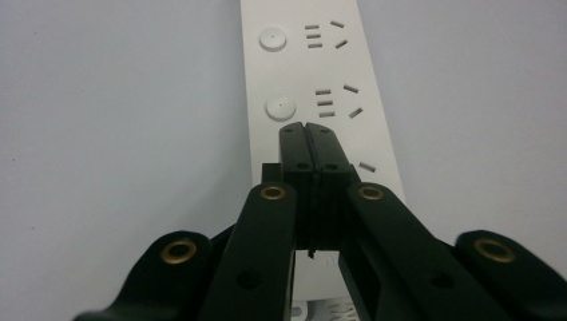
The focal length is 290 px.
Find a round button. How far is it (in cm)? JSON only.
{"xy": [272, 36], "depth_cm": 16.1}
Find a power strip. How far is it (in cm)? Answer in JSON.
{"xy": [312, 84], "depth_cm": 15.3}
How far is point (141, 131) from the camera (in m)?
0.175
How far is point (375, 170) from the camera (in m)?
0.137
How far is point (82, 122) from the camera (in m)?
0.179
